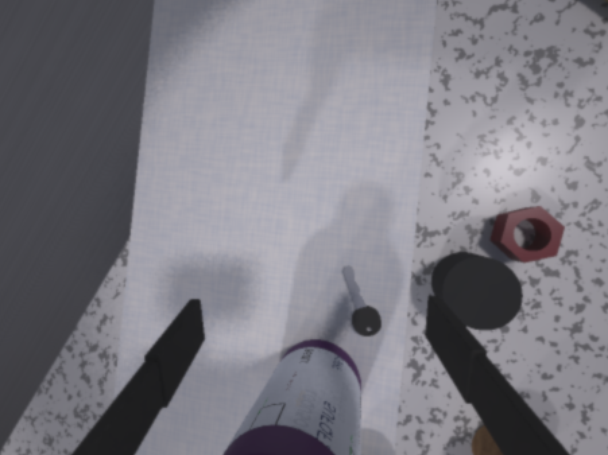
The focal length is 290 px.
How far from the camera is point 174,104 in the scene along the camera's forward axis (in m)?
0.244

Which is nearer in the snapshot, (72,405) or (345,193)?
(345,193)

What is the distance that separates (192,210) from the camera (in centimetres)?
24.1

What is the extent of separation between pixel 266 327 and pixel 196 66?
224 mm

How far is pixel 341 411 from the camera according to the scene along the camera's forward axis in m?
0.152

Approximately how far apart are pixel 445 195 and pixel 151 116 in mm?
250

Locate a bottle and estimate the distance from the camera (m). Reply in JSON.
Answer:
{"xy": [302, 417], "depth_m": 0.134}

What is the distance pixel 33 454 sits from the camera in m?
0.280

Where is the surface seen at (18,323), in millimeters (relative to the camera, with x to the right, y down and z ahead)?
(-605, 204, 634)

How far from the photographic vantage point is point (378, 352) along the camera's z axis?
211mm

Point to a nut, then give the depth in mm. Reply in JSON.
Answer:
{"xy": [541, 241], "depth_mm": 181}

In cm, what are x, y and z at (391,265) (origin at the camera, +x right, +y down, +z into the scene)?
(6.4, 2.8, 20.8)

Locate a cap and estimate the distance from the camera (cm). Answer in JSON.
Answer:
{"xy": [477, 290], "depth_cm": 16.9}

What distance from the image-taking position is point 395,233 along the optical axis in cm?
20.7

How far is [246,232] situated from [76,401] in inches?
8.78

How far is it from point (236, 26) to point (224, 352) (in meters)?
0.267

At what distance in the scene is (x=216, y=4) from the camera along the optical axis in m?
0.234

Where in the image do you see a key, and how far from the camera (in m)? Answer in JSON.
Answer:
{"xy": [361, 311], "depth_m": 0.210}

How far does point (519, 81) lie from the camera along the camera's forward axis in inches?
7.43

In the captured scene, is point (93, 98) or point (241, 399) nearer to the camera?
point (241, 399)
